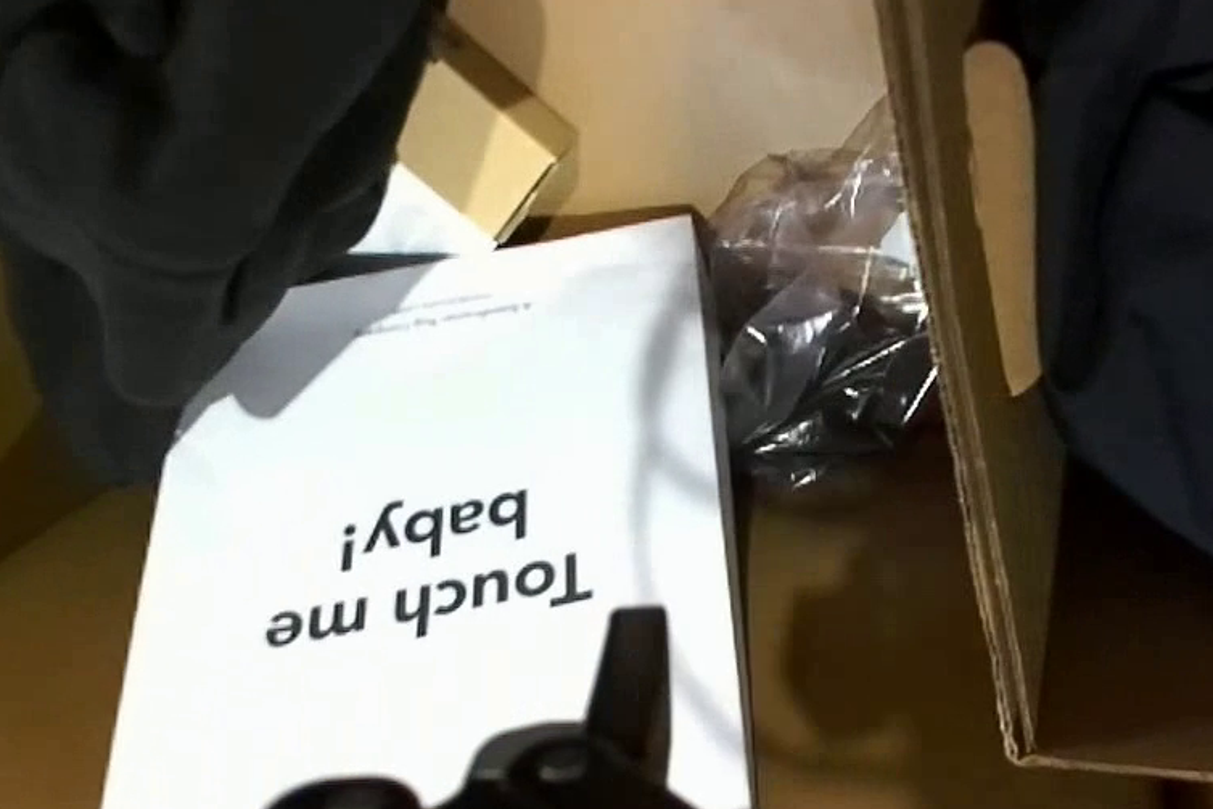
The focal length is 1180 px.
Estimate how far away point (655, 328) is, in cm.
48.1
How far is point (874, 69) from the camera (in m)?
0.476
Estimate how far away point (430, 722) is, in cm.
41.6
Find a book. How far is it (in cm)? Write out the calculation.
Location: (449, 488)
Endpoints: (125, 670), (734, 558)
Size in the image = sqrt((734 - 125)^2 + (670 - 558)^2) = 619 px
Actual size: about 23.6 cm
Depth = focal length * actual size / size in the image = 1180 * 23.6 / 619 = 45.0 cm
